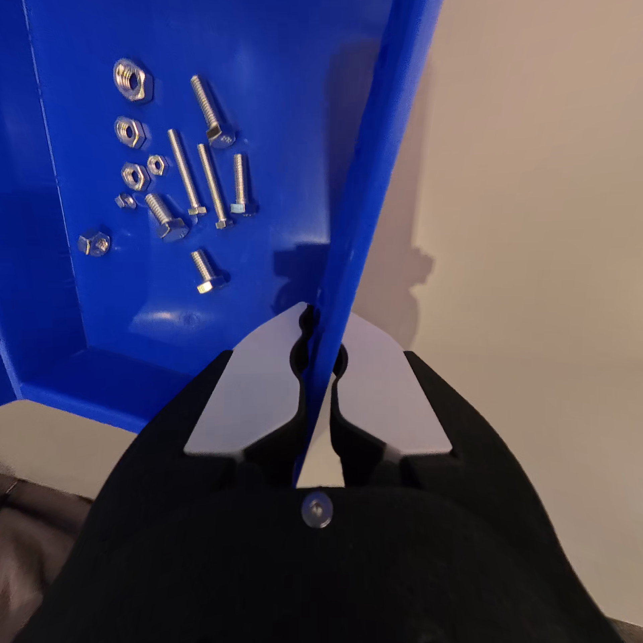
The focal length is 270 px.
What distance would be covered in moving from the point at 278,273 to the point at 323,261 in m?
0.031

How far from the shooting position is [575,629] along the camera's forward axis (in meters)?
0.040

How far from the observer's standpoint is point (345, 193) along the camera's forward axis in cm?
14.2

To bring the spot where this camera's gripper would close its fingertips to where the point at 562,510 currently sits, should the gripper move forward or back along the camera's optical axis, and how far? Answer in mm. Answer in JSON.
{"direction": "forward", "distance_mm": 85}

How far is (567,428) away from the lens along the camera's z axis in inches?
7.67

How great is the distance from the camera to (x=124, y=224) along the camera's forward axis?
18.0 centimetres

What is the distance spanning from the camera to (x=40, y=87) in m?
0.157

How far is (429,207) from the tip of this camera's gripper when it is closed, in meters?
0.085

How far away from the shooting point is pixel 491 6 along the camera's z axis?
0.116 metres

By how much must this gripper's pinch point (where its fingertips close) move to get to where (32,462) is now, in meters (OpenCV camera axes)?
(-0.350, 0.178, 0.182)

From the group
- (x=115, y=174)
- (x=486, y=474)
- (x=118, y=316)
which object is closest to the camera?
(x=486, y=474)

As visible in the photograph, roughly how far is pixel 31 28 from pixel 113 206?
0.300 feet

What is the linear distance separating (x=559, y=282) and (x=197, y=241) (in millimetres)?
222

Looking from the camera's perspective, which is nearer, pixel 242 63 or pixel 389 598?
pixel 389 598

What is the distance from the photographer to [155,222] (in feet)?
0.578

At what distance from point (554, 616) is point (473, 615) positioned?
1.2 cm

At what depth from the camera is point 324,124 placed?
13.9 centimetres

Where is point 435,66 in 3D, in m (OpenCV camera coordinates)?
(0.053, -0.120, 0.127)

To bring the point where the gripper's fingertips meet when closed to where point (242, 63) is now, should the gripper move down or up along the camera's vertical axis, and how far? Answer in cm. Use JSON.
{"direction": "up", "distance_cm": 12.3}

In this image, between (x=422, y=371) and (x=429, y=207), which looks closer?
(x=422, y=371)

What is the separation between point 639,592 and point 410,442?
419 mm

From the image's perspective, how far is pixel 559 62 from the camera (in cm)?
12.0

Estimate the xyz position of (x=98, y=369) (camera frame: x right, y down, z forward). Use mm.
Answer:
(-178, 38, 215)

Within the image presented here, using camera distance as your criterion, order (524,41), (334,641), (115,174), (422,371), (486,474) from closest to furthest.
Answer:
(334,641), (486,474), (422,371), (524,41), (115,174)

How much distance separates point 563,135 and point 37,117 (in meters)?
0.289

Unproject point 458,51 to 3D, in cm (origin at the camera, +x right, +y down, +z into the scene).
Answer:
(6.3, -12.4, 12.3)

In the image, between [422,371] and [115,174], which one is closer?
[422,371]
